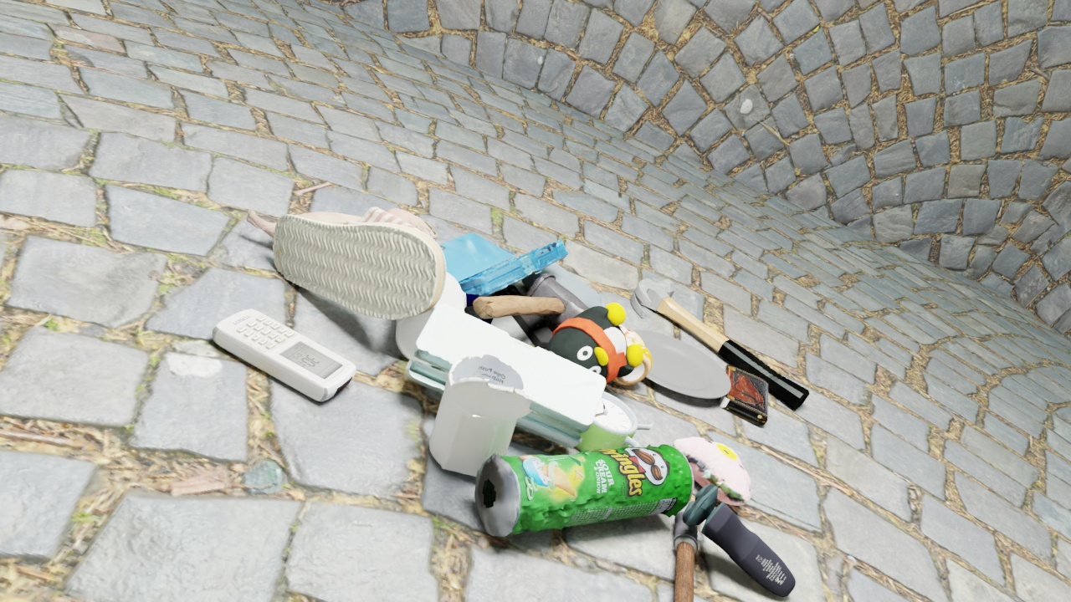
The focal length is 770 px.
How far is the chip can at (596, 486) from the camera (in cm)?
73.1
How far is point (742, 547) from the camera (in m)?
0.73
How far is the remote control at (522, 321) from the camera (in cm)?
108.0
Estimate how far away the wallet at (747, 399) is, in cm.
113.6
